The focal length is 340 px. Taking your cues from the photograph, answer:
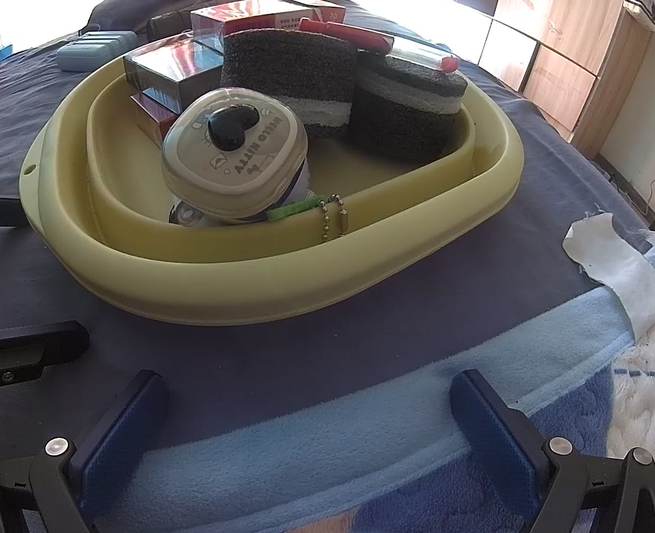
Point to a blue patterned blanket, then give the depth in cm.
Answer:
(361, 497), 11.1 cm

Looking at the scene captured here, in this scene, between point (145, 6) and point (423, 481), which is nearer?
point (423, 481)

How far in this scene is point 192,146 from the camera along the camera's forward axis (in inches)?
4.64

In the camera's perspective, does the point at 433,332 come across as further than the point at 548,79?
No

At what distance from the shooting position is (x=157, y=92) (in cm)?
18.3

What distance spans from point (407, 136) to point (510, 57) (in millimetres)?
1860

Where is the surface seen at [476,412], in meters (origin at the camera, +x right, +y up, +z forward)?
(0.053, -0.051, 0.107)

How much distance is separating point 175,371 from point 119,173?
12.3 cm

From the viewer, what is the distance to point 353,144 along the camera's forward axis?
0.689 ft

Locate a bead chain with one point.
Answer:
(333, 221)

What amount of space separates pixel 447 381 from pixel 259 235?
0.104 metres

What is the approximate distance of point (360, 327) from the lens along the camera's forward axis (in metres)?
0.160

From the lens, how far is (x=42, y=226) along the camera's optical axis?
11.8cm

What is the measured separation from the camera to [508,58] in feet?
4.695

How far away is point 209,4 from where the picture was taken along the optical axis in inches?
12.83

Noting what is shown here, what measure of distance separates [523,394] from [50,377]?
22.6 cm

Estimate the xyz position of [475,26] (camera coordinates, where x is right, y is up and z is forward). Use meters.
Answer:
(0.868, 1.382, 1.519)

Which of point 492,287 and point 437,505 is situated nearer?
point 437,505

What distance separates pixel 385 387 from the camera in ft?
0.469
